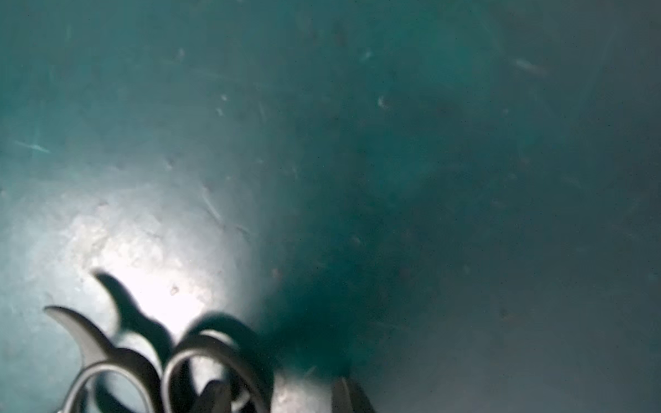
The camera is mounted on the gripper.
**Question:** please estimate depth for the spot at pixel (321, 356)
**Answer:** 100 mm

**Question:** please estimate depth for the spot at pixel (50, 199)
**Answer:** 86 mm

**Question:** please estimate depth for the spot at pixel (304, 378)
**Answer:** 101 mm

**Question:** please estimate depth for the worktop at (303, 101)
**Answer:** 88 mm

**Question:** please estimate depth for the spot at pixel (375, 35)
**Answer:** 87 mm

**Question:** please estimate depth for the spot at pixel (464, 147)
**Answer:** 93 mm

